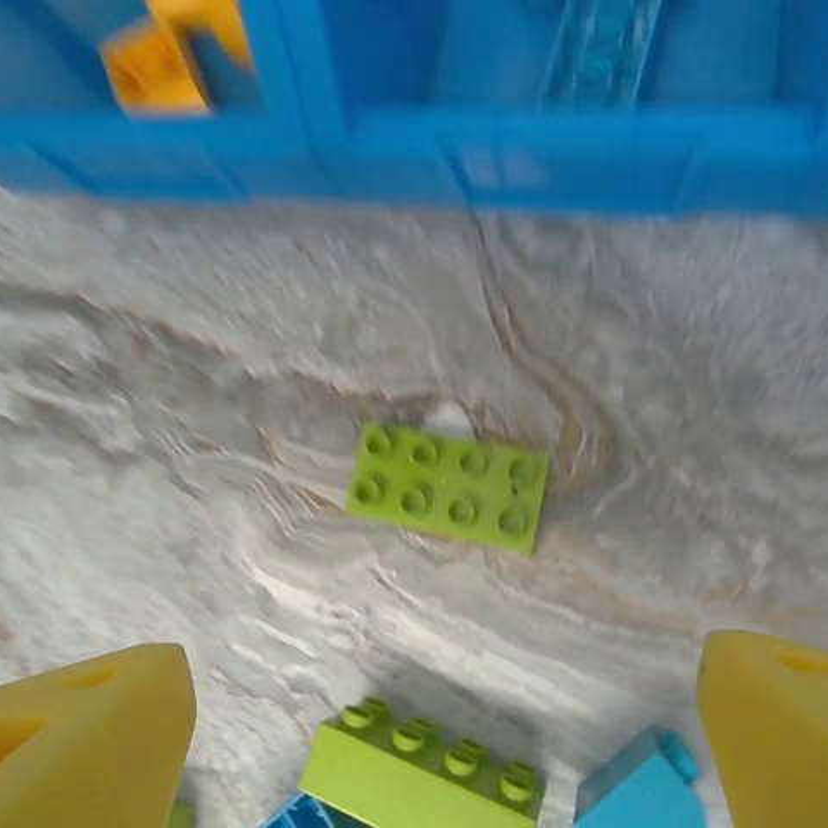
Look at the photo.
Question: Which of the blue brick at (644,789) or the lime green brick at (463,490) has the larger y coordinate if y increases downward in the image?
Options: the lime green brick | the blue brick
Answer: the blue brick

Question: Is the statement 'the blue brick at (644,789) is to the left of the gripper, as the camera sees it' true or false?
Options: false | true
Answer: false

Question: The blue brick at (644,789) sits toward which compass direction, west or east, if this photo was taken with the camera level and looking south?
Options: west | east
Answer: west

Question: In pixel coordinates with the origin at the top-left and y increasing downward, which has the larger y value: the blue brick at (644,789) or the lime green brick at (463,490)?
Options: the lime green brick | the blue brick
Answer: the blue brick

